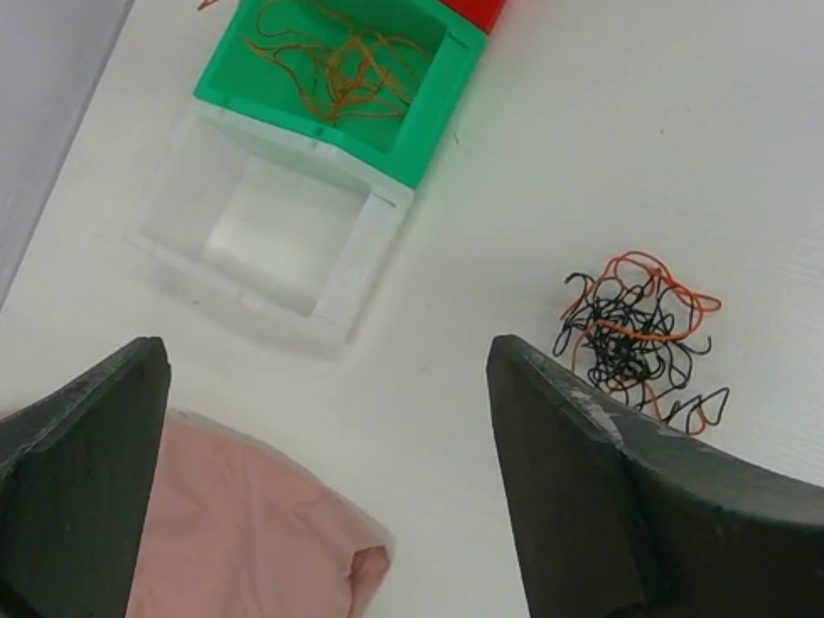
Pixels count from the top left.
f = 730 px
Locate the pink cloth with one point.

<241, 539>

